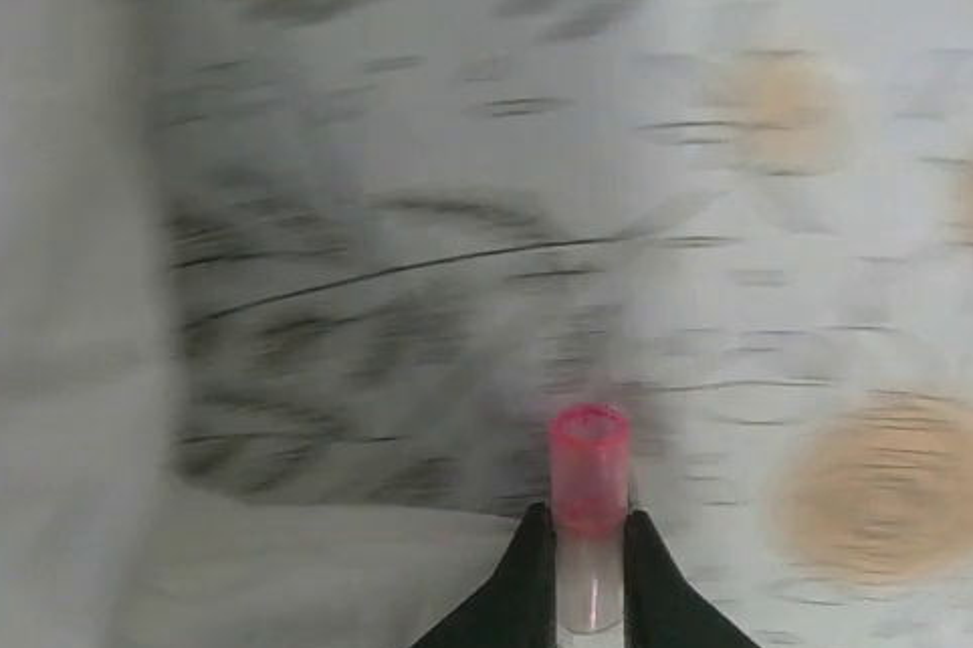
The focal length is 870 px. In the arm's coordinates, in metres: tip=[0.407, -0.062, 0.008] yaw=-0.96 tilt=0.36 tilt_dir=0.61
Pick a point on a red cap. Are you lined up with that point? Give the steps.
Red cap: at (590, 426)
Going straight down, the gripper lands at: (597, 511)
Error right in the image ≈ 0.000 m
Error up in the image ≈ 0.019 m
Image right, in the arm's axes = (cos(yaw), sin(yaw)) = (cos(-0.96), sin(-0.96)) = (0.574, -0.819)
Image up, in the arm's axes = (-sin(yaw), cos(yaw)) = (0.819, 0.574)
Move = error right × image right + error up × image up = 0.000 × (0.574, -0.819) + 0.019 × (0.819, 0.574) = (0.016, 0.011) m
Goal = tip + move = (0.407, -0.062) + (0.016, 0.011) = (0.423, -0.051) m
Distance to move = √(0.016² + 0.011²) = 0.019 m
Lined up (within 0.02 m)? 0.019 < 0.02, so yes
